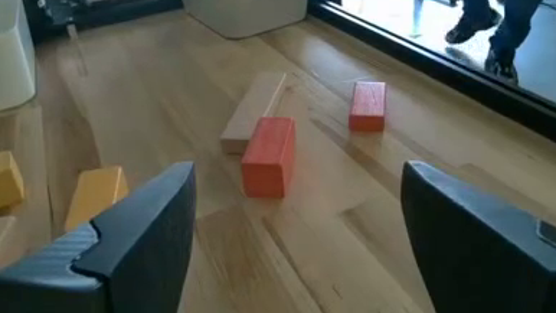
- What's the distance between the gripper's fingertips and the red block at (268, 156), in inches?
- 8.7 inches.
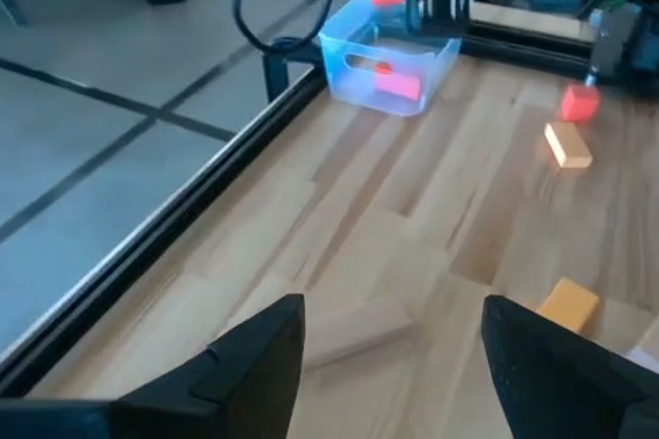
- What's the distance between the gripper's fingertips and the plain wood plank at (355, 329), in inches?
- 8.8 inches.
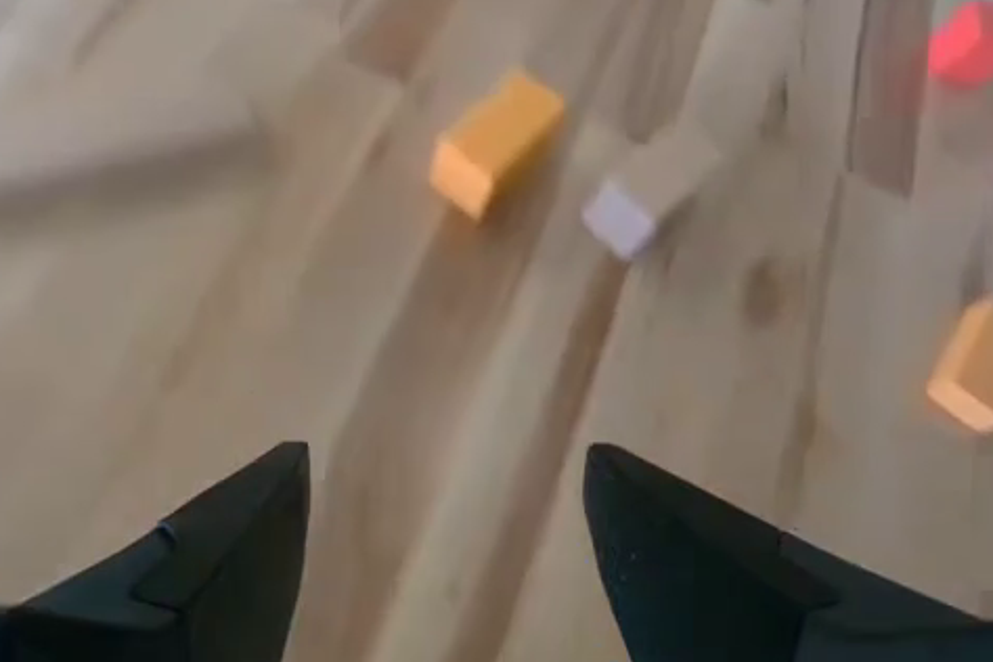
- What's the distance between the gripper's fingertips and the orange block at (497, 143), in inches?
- 8.5 inches.
